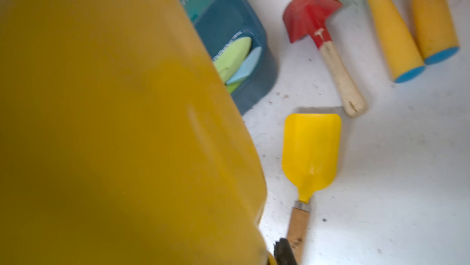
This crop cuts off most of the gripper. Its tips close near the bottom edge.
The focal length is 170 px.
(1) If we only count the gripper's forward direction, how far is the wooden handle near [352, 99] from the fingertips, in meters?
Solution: 0.13
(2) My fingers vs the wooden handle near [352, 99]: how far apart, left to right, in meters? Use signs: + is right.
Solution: +0.11
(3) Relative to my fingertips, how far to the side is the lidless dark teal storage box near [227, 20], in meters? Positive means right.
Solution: -0.04
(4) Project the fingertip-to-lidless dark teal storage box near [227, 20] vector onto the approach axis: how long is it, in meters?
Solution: 0.28
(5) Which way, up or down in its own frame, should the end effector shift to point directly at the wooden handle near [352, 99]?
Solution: up
